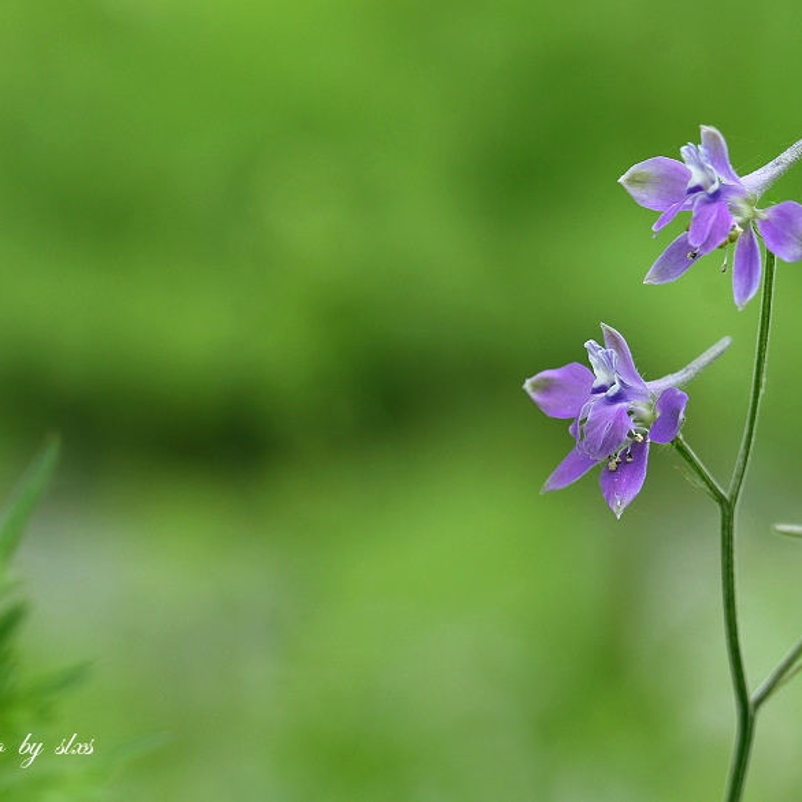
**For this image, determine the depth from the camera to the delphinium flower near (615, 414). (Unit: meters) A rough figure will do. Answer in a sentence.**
The delphinium flower near (615, 414) appears at a camera distance of 0.24 m.

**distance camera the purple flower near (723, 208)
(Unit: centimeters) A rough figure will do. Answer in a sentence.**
The range from the camera to the purple flower near (723, 208) is 24 cm.

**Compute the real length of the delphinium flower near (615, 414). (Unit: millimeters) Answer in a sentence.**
A ruler laid along the delphinium flower near (615, 414) would read about 35 mm.

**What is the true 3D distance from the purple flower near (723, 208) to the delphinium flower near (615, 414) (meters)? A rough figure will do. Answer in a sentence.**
distance from the purple flower near (723, 208) to the delphinium flower near (615, 414) is roughly 0.03 m

